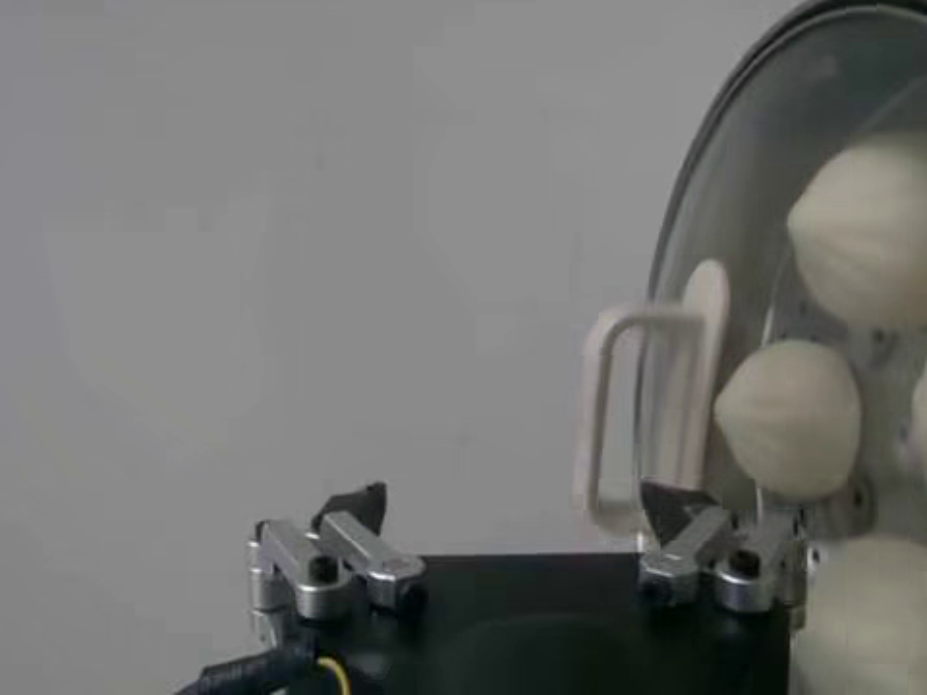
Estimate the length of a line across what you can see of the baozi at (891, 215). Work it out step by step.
Real size ≈ 7.4 cm
Edges: (891, 134), (891, 331)
Apparent size = 331 - 134 = 197 px
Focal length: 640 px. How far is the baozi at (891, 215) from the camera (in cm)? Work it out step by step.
Distance from the camera = focal length × real size / apparent size = 640 × 7.4 / 197 = 24.0 cm
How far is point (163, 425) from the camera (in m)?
0.53
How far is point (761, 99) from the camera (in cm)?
26.4
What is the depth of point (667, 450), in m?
0.34
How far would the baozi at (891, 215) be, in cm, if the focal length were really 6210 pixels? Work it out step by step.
Distance from the camera = focal length × real size / apparent size = 6210 × 7.4 / 197 = 233.3 cm
